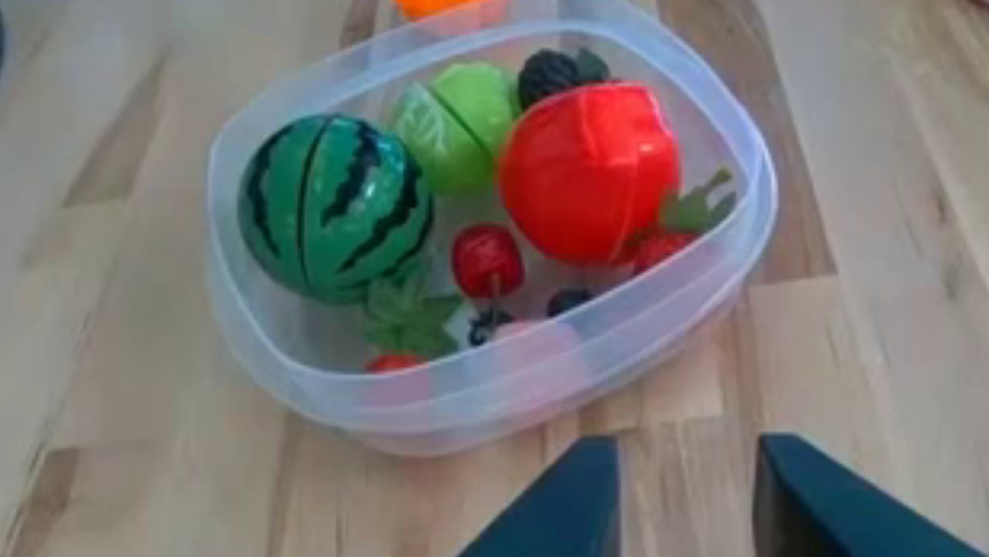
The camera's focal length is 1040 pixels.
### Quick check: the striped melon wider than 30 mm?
Yes

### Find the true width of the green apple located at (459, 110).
39 mm

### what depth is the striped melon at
303 mm

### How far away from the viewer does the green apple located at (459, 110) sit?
328 mm

